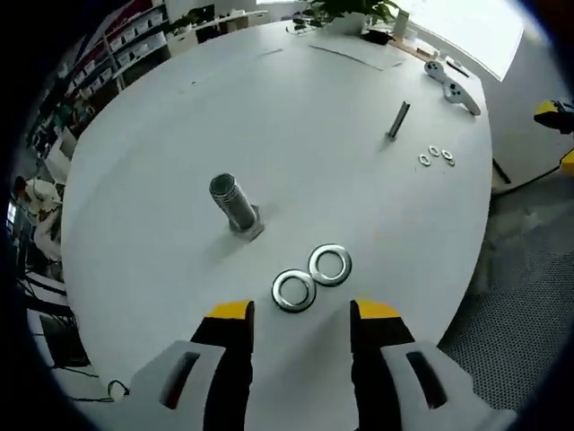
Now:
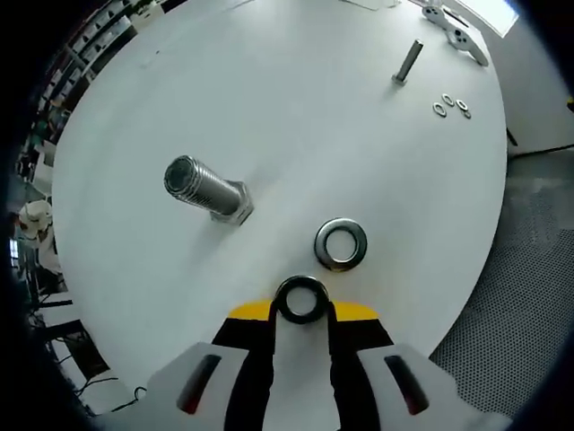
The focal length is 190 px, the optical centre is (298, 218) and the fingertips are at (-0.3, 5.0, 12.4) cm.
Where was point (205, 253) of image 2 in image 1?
[216, 261]
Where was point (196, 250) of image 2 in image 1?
[208, 258]
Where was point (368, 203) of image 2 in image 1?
[358, 234]
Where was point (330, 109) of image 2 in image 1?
[332, 157]
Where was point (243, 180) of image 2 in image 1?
[258, 204]
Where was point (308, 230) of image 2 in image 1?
[306, 250]
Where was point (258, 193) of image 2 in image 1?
[268, 218]
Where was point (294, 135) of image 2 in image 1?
[301, 175]
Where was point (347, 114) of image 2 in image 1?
[345, 163]
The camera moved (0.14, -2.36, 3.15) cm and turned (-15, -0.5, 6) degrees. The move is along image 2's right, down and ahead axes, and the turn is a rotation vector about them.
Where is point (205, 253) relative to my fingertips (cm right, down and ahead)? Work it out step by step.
Match in image 1: (216, 261)
Lens distortion: small
With the camera's turn undone = (216, 261) rotated by (15, 0.5, -6) degrees = (223, 218)
Disparity in y = 218 - 253 = -35 px
Pixels from centre = 218 - 218 = 0 px
Depth = (focal length · move down - pixels from centre · move ahead) / disparity = (190 · (-2.36) - 0 · 3.15) / (-35) = (-448.4 - 0) / (-35) = -448.4 / (-35) = 12.8 cm
Right of the camera ≈ -6.9 cm
Down from the camera ≈ 2.6 cm
From the fingertips = (right, down, depth) - fingertips = (-6.9, 2.6, 12.8) - (-0.3, 5.0, 12.4) = (-6.6, -2.4, 0.4) cm
Is that point where the fingertips would close? no
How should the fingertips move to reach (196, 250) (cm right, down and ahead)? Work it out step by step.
Match in image 1: (208, 258)
Lens distortion: significant, but it mostly cancels in the depth
With the camera's turn undone = (208, 258) rotated by (15, 0.5, -6) degrees = (214, 216)
Disparity in y = 216 - 250 = -34 px
Pixels from centre = 216 - 218 = -2 px
Depth = (focal length · move down - pixels from centre · move ahead) / disparity = (190 · (-2.36) - (-2) · 3.15) / (-34) = (-448.4 - (-6.3)) / (-34) = -442.1 / (-34) = 13.0 cm
Right of the camera ≈ -7.8 cm
Down from the camera ≈ 2.5 cm
From the fingertips = (right, down, depth) - fingertips = (-7.8, 2.5, 13.0) - (-0.3, 5.0, 12.4) = (-7.5, -2.5, 0.6) cm
Is that point where the fingertips would close? no
